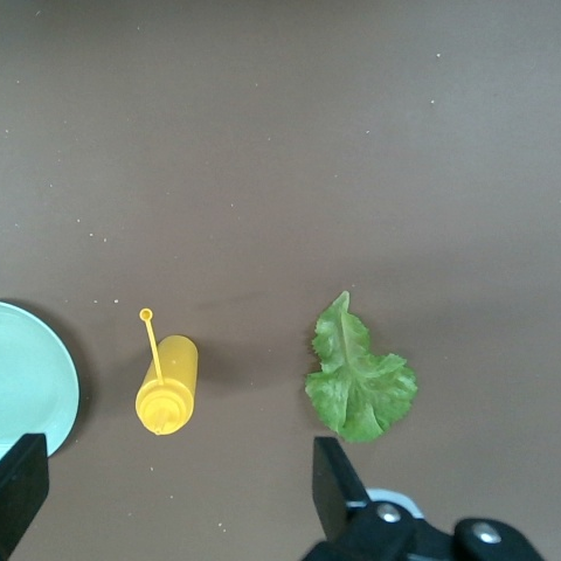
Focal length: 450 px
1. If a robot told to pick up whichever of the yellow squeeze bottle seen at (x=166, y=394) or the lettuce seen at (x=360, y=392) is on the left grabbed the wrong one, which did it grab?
the lettuce
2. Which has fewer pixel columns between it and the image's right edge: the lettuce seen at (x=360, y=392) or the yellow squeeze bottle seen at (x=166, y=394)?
the lettuce
